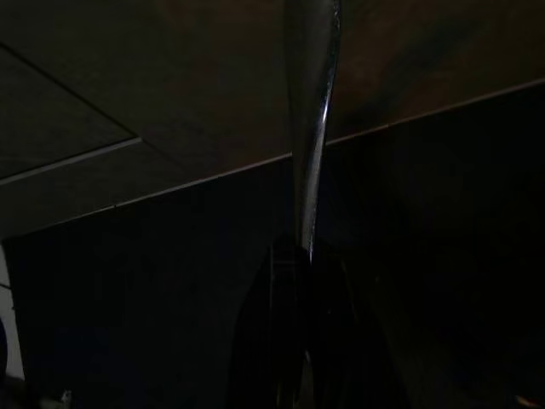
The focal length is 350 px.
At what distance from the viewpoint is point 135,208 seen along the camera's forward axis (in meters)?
0.674

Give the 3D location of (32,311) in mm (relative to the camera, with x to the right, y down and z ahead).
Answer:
(-477, 216, 671)

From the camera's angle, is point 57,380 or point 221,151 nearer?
point 221,151

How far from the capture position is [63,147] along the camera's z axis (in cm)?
35.4

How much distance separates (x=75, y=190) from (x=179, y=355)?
0.352 metres

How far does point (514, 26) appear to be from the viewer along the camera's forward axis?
0.364 m

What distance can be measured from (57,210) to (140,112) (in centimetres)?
37.9

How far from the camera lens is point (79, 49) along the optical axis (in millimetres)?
223

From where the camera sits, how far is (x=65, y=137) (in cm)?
33.4

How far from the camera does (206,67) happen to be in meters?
0.283

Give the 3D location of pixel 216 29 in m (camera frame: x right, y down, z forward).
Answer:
(-0.040, -0.122, 0.240)

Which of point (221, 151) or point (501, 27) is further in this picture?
point (221, 151)

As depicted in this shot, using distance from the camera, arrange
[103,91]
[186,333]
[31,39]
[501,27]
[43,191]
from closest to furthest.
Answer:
[31,39] → [103,91] → [501,27] → [43,191] → [186,333]

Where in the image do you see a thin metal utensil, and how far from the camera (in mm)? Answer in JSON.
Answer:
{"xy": [311, 128], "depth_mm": 80}

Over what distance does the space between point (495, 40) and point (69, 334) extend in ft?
2.732

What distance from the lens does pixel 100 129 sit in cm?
33.8

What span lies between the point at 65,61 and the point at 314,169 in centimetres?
22.7

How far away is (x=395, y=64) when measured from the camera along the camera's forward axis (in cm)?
38.0
